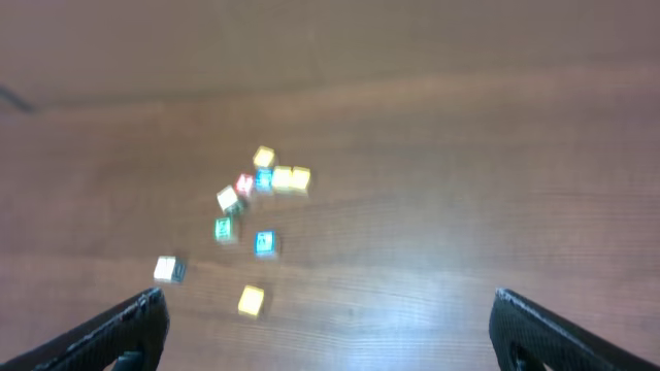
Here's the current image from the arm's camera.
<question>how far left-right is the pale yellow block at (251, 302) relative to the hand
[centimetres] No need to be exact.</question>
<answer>left 11 cm</answer>
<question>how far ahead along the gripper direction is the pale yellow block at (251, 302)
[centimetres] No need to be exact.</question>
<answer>27 cm</answer>
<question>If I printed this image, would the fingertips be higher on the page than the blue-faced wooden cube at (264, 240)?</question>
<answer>no</answer>
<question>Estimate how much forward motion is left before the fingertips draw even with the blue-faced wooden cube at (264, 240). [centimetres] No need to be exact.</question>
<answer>34 cm</answer>
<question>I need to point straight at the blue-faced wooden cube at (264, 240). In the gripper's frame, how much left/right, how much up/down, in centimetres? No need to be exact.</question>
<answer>left 10 cm, then down 21 cm</answer>
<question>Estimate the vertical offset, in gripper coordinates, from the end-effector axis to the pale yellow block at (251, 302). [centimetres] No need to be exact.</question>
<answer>down 26 cm</answer>
